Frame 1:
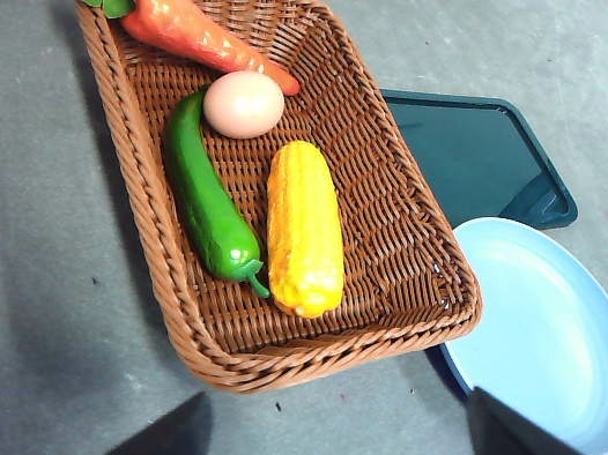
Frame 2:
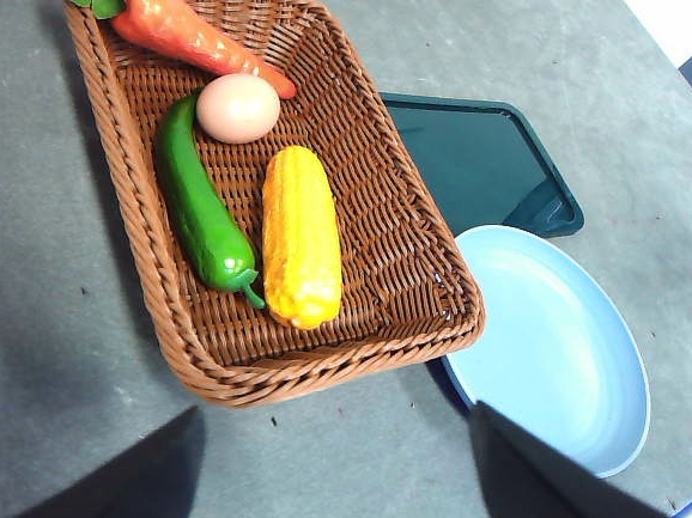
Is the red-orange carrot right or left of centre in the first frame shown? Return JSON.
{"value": "left"}
